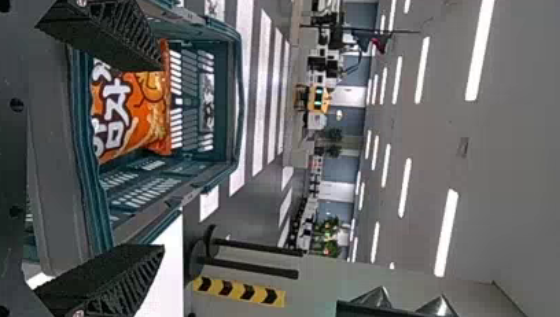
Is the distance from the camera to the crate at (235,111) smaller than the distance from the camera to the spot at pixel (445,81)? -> yep
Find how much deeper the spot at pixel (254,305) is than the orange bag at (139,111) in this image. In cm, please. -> 210 cm
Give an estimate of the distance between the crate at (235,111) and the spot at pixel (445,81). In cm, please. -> 504 cm
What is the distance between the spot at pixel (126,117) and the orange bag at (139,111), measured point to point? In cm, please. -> 2 cm
